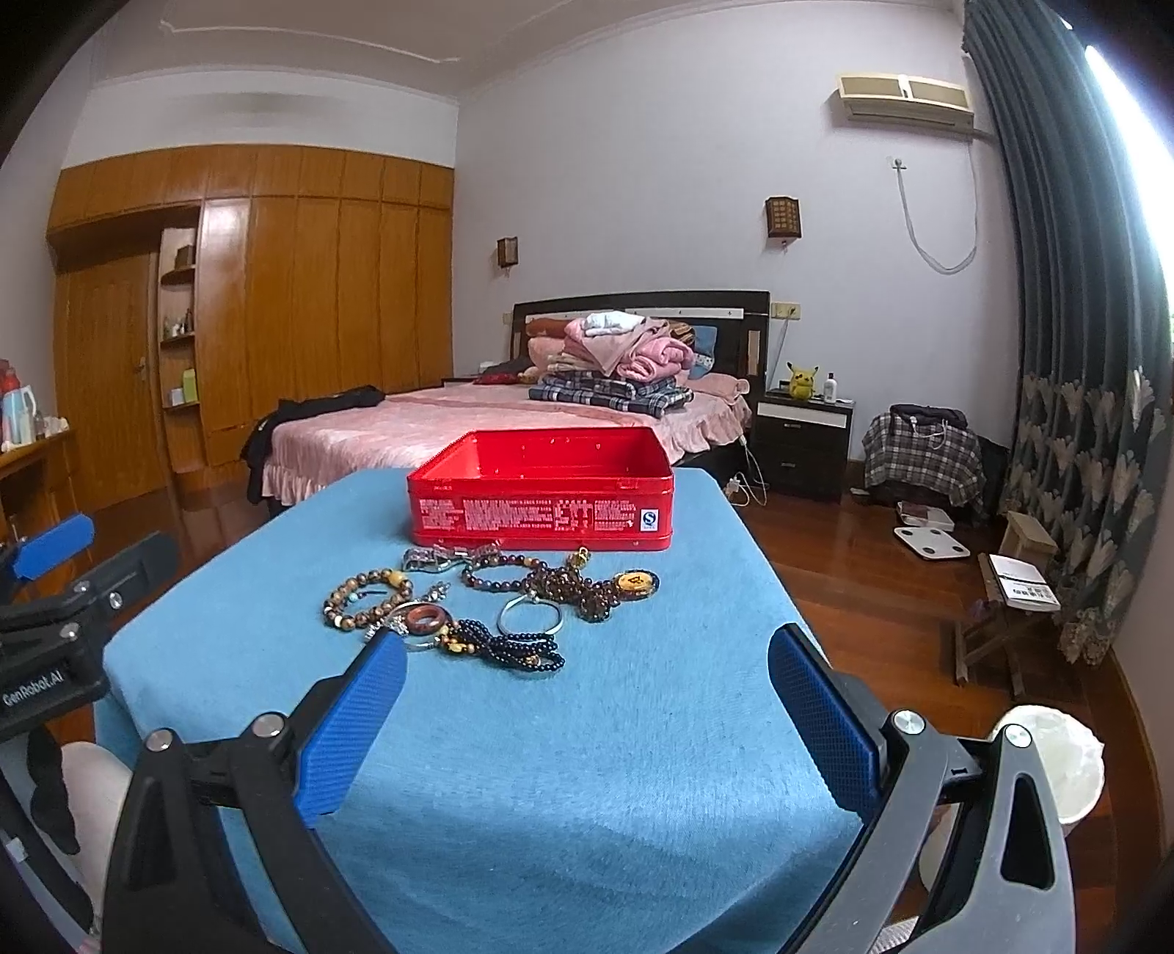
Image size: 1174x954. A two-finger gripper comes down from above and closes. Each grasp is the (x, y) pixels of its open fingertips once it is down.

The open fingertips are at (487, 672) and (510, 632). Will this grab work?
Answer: Yes

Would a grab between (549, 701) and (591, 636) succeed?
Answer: No

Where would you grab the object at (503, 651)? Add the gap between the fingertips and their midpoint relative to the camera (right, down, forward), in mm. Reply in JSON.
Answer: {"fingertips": [[482, 672], [510, 630]], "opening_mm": 44, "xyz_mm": [-55, 92, 263]}

